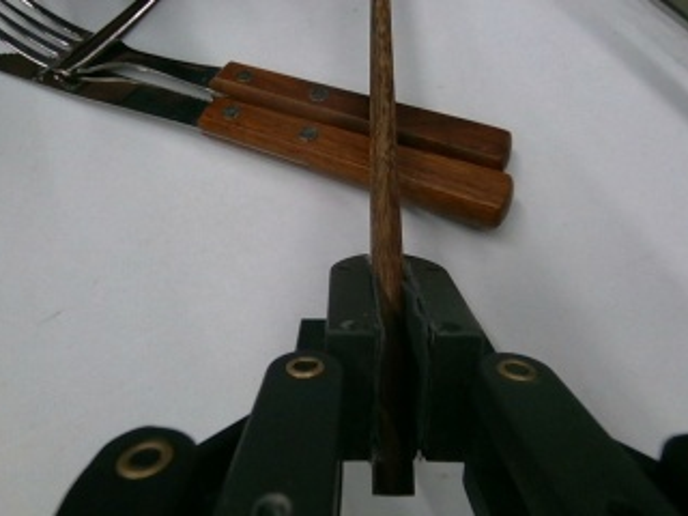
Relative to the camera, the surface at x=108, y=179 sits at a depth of 15 cm.
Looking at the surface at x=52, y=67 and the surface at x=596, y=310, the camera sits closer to the surface at x=596, y=310.
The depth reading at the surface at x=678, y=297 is 12 cm.
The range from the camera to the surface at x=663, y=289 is 13 cm.
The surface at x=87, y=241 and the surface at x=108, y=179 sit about 2 cm from each other.
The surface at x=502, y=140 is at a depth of 14 cm.
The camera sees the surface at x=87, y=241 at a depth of 14 cm.
